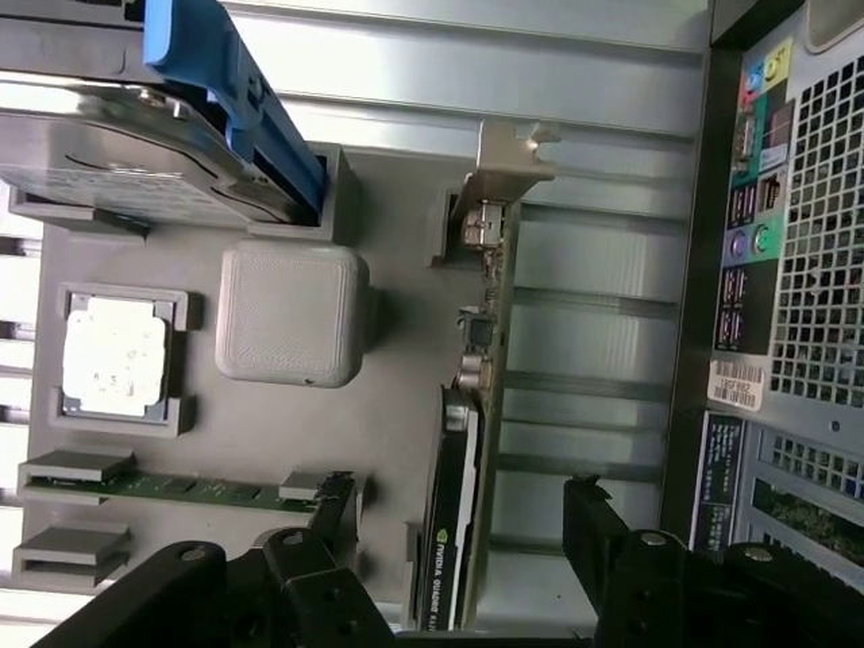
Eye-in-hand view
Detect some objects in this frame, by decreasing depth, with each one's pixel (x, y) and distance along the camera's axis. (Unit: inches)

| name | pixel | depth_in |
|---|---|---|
| green RAM stick | [134, 483] | 8.9 |
| metal hard drive | [135, 151] | 4.8 |

